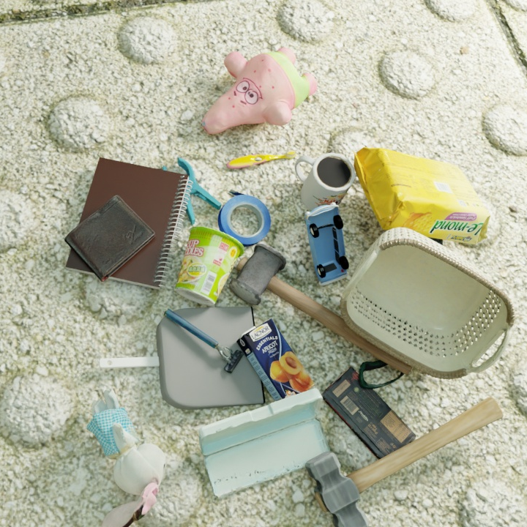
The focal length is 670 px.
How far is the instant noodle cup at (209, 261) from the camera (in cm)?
110.9
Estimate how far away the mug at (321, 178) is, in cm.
119.1
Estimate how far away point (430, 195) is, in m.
1.124
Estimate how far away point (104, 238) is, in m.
1.097
